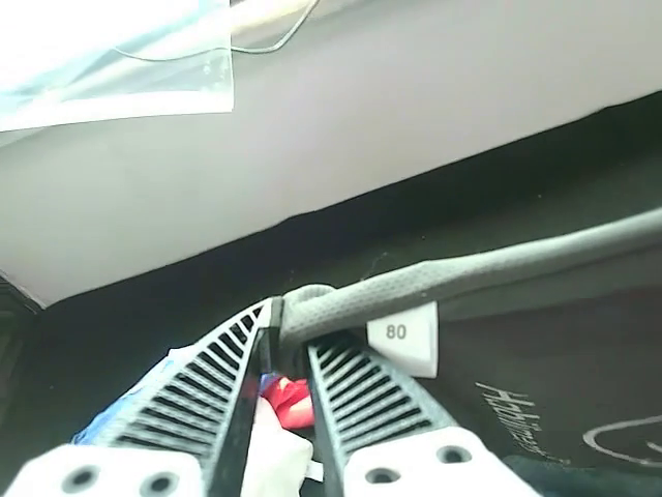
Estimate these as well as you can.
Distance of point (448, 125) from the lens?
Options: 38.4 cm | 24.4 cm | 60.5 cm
60.5 cm
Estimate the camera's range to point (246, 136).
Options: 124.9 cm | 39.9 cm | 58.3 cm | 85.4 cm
58.3 cm
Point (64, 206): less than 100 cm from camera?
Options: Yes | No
Yes
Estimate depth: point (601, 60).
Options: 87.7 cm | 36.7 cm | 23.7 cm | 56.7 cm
56.7 cm
